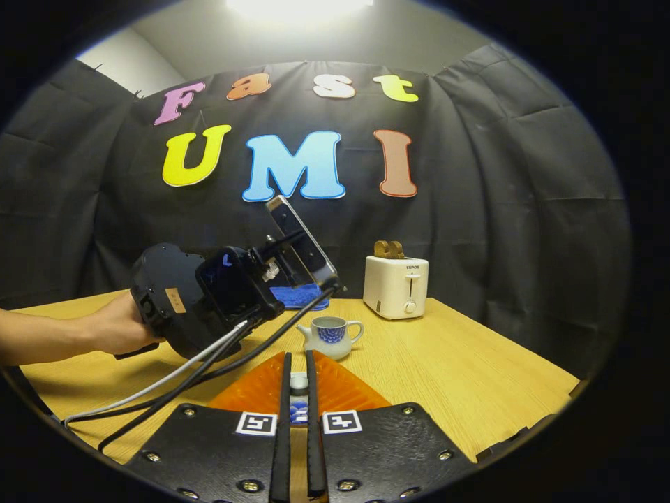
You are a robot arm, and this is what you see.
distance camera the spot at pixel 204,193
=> That's 26.7 inches.
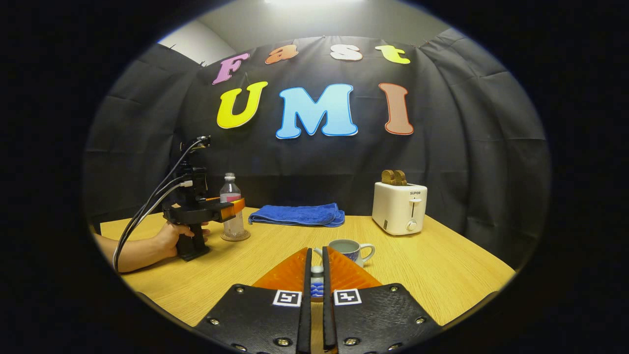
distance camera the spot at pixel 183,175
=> That's 8.5 inches.
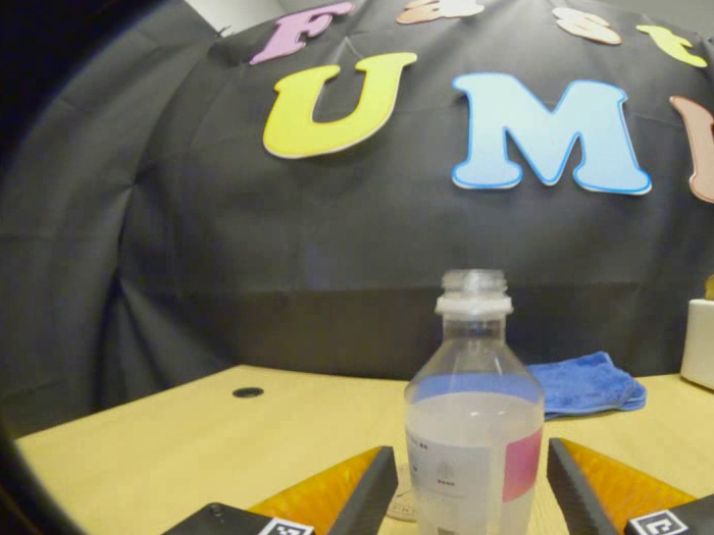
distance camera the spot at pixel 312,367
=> That's 25.1 inches.
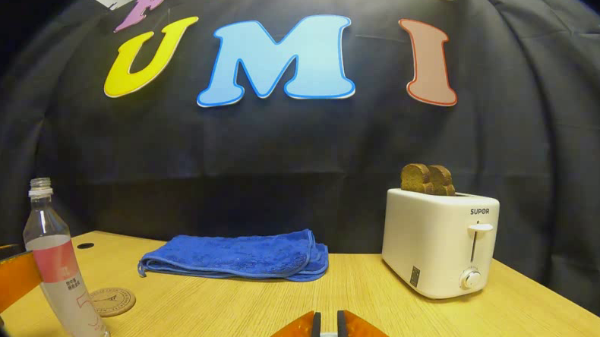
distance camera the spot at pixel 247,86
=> That's 20.0 inches.
